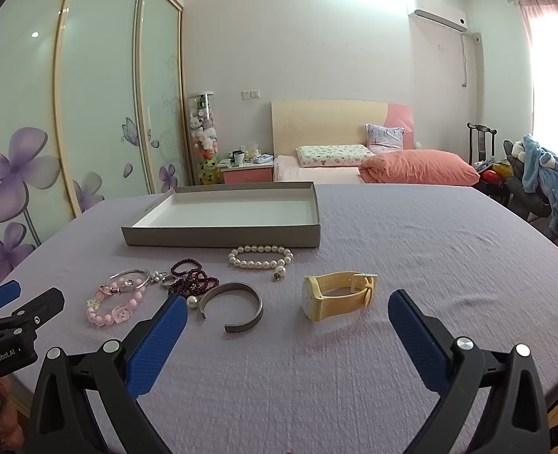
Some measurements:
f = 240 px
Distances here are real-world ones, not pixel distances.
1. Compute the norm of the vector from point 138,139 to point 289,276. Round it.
1.6 m.
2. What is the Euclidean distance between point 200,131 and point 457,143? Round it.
2.9 m.
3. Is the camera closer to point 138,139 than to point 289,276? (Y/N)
N.
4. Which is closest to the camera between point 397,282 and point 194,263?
Point 397,282.
